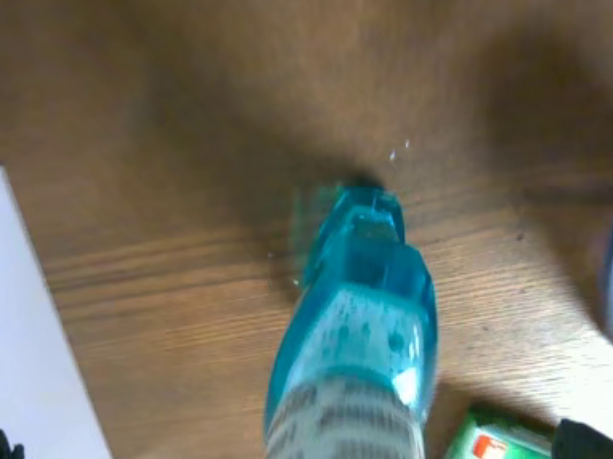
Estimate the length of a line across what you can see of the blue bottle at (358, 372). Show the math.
True span ≈ 3.7 cm
Opposite edges: (274, 370), (436, 375)
Apparent span = √((436 - 274)² + (375 - 370)²) = 162 px
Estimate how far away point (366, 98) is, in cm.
22.7
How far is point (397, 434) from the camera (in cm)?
9.5
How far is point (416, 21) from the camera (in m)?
0.21
